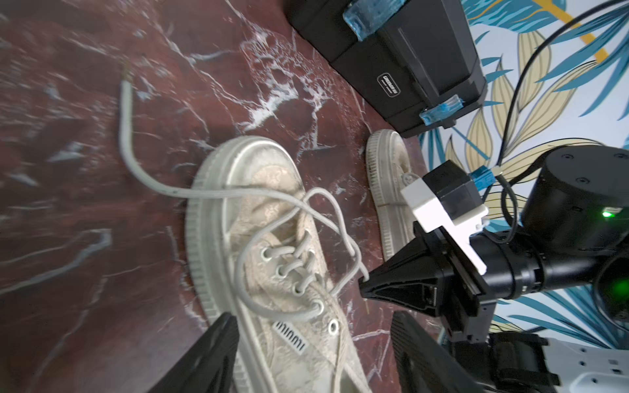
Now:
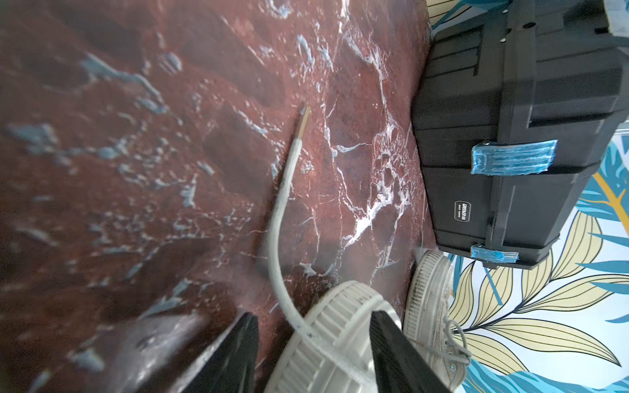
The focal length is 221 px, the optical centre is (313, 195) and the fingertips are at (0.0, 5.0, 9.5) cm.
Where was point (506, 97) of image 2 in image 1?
out of view
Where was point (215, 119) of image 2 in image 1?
[50, 46]
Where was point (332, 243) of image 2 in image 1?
[224, 127]
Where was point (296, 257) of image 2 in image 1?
[183, 135]
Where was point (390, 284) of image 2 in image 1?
[333, 165]
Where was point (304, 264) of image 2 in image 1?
[196, 140]
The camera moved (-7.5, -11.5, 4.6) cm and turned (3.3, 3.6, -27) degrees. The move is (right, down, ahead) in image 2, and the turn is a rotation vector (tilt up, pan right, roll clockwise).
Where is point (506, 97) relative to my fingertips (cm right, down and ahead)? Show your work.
Same point in image 1: out of view, so can't triangulate
Depth ~ 21.3 cm
Right of the camera ~ 18.7 cm
Down from the camera ~ -8.9 cm
Offset = (right, down, depth) - fingertips = (18.7, -8.9, 21.3) - (0.0, 5.0, 9.5) = (18.7, -13.9, 11.8) cm
Between the fingers? no
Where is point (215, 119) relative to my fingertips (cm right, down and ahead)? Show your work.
Same point in image 1: (50, 46)
Lens distortion: small
Without the rotation = (50, 46) rotated by (-3.3, -3.6, 27) degrees = (128, -51)
Parallax in y = -51 - 119 = -170 px
Pixels from centre = -51 - 195 = -246 px
Depth = (focal length * move down - pixels from centre * move ahead) / parallax = (221 * (-11.5) - (-246) * 4.6) / (-170) = (-2541.5 - (-1131.6)) / (-170) = -1409.9 / (-170) = 8.3 cm
Right of the camera ~ -3.7 cm
Down from the camera ~ -2.7 cm
Offset = (right, down, depth) - fingertips = (-3.7, -2.7, 8.3) - (0.0, 5.0, 9.5) = (-3.7, -7.7, -1.2) cm
Between the fingers? no
